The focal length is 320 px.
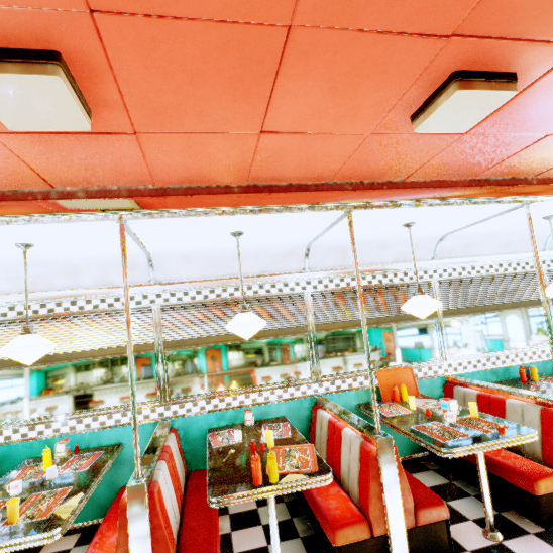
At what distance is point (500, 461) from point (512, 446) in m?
0.34

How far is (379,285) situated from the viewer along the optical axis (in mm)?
4706

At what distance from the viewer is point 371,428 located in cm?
294

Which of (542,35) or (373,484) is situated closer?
(542,35)

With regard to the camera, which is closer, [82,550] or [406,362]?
[82,550]

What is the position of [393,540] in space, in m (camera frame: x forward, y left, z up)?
(2.58, -0.95, -2.17)

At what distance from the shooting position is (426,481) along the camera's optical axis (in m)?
3.93

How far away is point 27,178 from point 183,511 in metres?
3.10

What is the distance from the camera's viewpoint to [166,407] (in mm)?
3881

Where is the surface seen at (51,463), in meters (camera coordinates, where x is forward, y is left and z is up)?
(3.13, 2.29, -1.91)

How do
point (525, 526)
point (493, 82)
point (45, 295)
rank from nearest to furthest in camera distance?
point (493, 82) < point (525, 526) < point (45, 295)

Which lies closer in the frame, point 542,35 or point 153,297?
point 542,35

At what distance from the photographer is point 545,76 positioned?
66.3 inches

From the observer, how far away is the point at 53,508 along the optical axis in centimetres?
237

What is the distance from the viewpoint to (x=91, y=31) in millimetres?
1136

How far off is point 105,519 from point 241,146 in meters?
3.54

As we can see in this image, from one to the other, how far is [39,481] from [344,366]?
142 inches

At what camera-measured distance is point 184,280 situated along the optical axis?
4.06m

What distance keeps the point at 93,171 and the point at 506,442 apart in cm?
394

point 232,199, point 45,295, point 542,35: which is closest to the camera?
point 542,35

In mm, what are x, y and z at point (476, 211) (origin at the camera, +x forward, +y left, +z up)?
(3635, -2179, 700)

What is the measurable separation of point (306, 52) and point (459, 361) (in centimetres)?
482

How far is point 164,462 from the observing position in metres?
2.86
